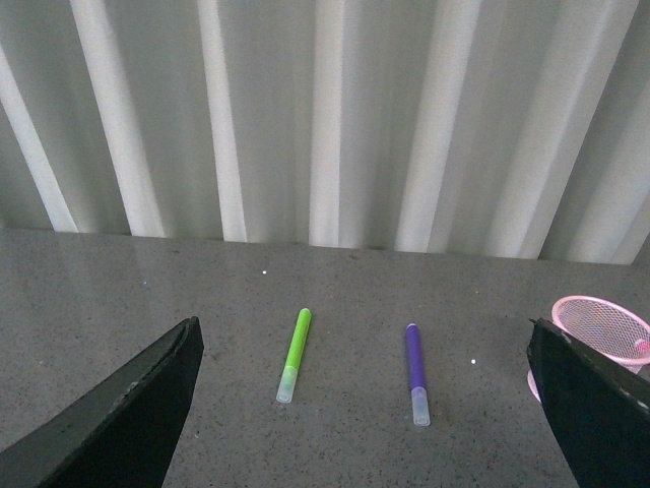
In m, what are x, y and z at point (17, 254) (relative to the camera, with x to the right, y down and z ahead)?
(-0.477, 0.007, 0.623)

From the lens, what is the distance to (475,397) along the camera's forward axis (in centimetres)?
42.7

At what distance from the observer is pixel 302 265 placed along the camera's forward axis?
62.9 centimetres

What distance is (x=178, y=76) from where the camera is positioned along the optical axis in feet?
1.91

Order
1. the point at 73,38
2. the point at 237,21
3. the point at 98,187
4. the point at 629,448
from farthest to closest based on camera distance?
1. the point at 98,187
2. the point at 73,38
3. the point at 237,21
4. the point at 629,448

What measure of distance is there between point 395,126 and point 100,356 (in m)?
0.49

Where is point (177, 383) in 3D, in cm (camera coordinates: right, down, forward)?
(-3.1, 2.8, 8.6)

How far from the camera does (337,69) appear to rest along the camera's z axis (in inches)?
20.54

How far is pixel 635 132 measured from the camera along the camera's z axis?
0.56 m

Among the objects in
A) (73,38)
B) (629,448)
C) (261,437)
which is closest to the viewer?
(629,448)

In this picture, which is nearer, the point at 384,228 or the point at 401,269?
the point at 401,269

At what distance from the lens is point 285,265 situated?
2.057 feet

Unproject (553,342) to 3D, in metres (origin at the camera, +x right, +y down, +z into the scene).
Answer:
(0.051, 0.021, 0.090)

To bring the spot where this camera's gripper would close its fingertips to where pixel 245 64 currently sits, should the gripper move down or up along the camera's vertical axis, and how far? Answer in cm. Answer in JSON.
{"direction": "up", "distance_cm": 26.4}

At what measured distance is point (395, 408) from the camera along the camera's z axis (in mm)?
409

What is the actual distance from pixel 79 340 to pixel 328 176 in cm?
39.1

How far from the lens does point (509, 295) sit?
58.6 centimetres

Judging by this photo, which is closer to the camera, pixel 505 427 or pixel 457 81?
pixel 505 427

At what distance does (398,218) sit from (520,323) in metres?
0.24

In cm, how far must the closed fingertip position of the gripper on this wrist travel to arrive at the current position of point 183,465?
32.6

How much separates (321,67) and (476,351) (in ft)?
1.35

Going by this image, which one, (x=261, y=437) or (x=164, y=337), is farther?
(x=261, y=437)

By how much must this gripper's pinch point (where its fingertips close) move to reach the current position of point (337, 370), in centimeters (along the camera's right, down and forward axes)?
(0.6, 11.2, 34.8)

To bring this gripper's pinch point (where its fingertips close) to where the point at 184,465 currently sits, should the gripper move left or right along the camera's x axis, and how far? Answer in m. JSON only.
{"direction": "left", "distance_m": 0.131}

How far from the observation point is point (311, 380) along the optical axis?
1.428 ft

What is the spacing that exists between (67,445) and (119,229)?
75.4 cm

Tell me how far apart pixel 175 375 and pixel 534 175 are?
0.63 metres
